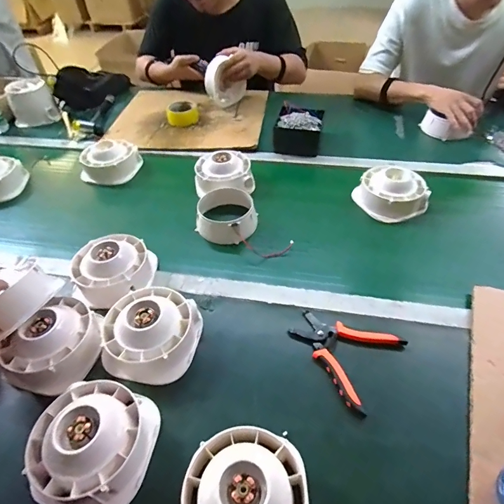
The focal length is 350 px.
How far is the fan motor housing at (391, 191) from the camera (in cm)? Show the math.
Edges: (350, 194), (431, 194)
True span across the view: about 17.4 cm
Span in pixels = 431 - 350 = 81 px
Distance from the camera = focal length * true span / span in pixels = 350 * 17.4 / 81 = 75.2 cm
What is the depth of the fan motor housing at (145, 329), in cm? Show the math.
Edges: (101, 334), (201, 334)
True span across the view: about 15.0 cm
Span in pixels = 201 - 101 = 100 px
Distance from the camera = focal length * true span / span in pixels = 350 * 15.0 / 100 = 52.5 cm
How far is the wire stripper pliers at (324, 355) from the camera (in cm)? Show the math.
Edges: (303, 311), (364, 415)
True span across the view: about 18.0 cm
Span in pixels = sqrt((364 - 303)^2 + (415 - 311)^2) = 121 px
Distance from the camera = focal length * true span / span in pixels = 350 * 18.0 / 121 = 52.1 cm
